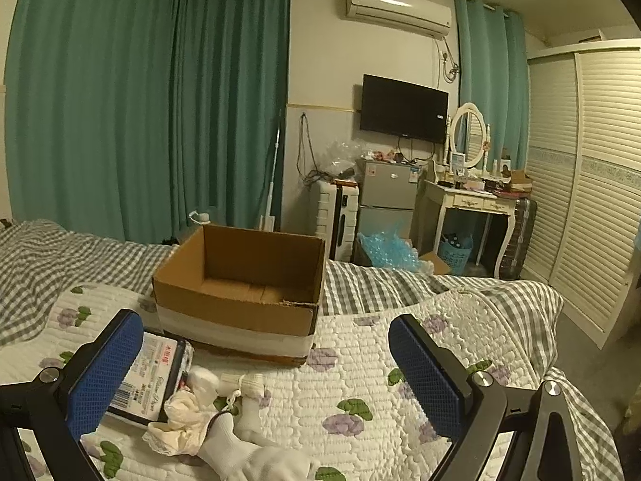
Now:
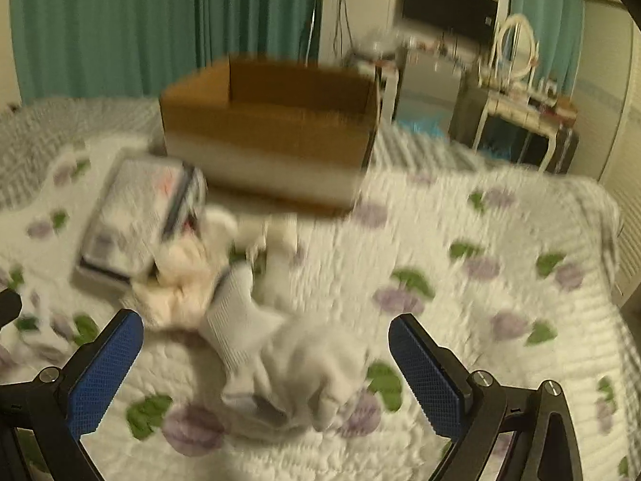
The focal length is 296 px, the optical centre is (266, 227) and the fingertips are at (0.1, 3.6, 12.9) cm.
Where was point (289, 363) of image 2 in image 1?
[260, 474]
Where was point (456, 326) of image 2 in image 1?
[392, 435]
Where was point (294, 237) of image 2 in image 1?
[261, 388]
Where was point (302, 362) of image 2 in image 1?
[268, 473]
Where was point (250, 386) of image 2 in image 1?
out of view
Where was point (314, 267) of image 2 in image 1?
[278, 406]
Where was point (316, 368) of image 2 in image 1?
[276, 476]
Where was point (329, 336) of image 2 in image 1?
[285, 456]
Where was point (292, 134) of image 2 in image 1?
[255, 312]
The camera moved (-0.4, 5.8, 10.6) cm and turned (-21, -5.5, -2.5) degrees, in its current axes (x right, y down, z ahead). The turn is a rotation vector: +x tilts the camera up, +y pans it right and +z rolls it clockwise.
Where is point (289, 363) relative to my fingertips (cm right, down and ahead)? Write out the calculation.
Same point in image 1: (260, 474)
Lens distortion: too large to triangulate
Depth ≈ 15.2 cm
Right of the camera ≈ 1.3 cm
Down from the camera ≈ 7.6 cm
From the fingertips = (right, down, depth) - fingertips = (1.3, 7.6, 15.2) - (0.1, 3.6, 12.9) = (1.2, 4.0, 2.3) cm
Between the fingers? no
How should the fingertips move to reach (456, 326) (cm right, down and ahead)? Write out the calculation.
Same point in image 1: (392, 435)
Lens distortion: too large to triangulate
Depth ≈ 21.8 cm
Right of the camera ≈ 17.3 cm
Down from the camera ≈ 9.1 cm
From the fingertips = (right, down, depth) - fingertips = (17.3, 9.1, 21.8) - (0.1, 3.6, 12.9) = (17.2, 5.5, 8.9) cm
Between the fingers? no
